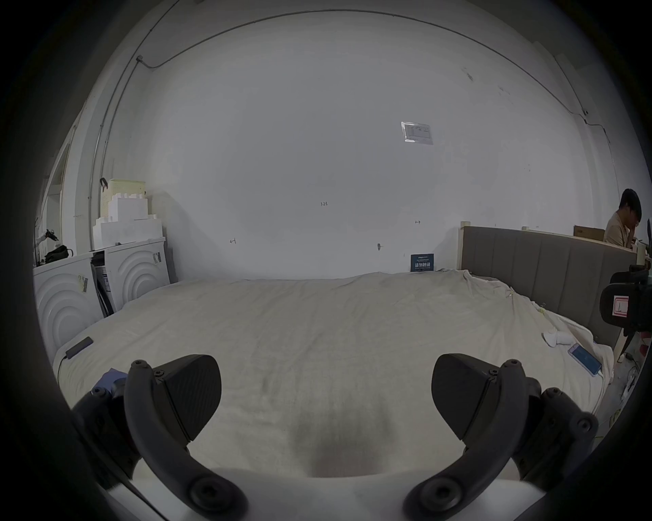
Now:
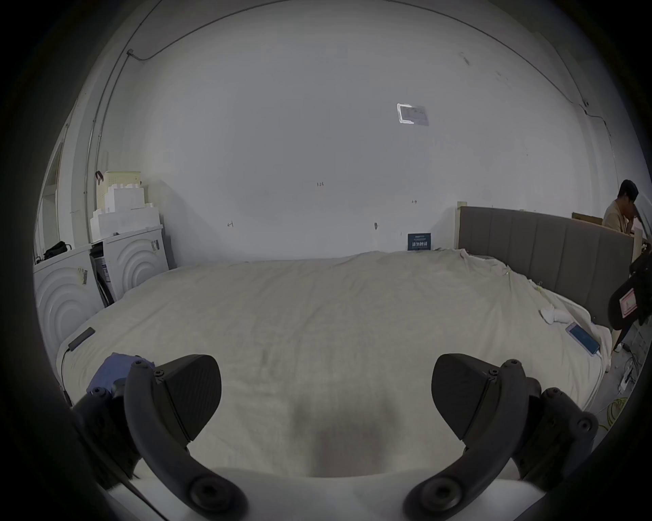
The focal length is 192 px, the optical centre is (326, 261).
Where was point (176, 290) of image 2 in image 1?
[177, 306]
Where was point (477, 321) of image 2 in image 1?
[480, 347]
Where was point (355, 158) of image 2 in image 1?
[359, 178]
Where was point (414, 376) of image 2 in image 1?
[415, 407]
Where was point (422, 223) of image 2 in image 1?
[425, 243]
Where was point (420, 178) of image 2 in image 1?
[424, 199]
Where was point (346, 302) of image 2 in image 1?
[348, 328]
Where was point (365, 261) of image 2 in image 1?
[368, 282]
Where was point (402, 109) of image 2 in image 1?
[407, 127]
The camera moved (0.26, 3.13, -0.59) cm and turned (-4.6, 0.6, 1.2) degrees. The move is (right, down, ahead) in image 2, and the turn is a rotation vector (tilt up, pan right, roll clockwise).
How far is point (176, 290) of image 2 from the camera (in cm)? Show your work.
Same point in image 1: (177, 306)
Lens distortion: too large to triangulate
Depth by eye ~ 71.3 cm
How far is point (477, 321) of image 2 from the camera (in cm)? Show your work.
Same point in image 1: (480, 347)
Lens distortion: too large to triangulate
Depth by eye ~ 39.9 cm
